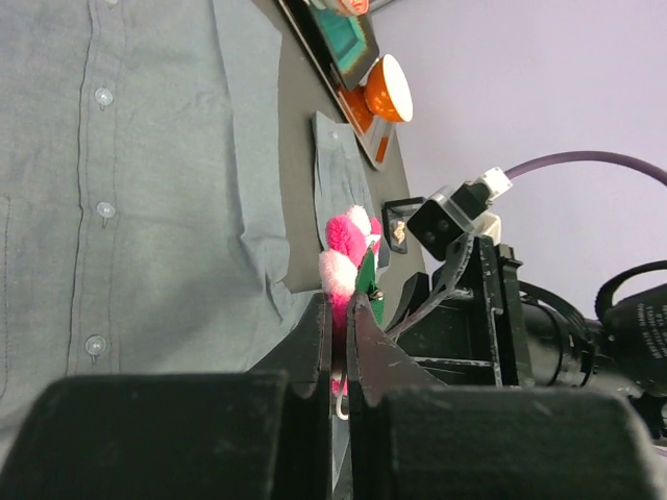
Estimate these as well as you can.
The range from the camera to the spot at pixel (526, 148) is 74.0 cm.
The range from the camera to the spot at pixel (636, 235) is 66.5 cm.
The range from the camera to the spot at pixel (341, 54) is 65.5 cm.
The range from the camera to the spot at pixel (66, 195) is 25.6 cm.
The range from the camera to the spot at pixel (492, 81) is 76.2 cm.
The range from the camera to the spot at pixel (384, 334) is 10.3 cm.
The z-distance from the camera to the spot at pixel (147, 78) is 33.1 cm.
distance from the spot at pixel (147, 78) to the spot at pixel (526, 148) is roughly 64.8 cm
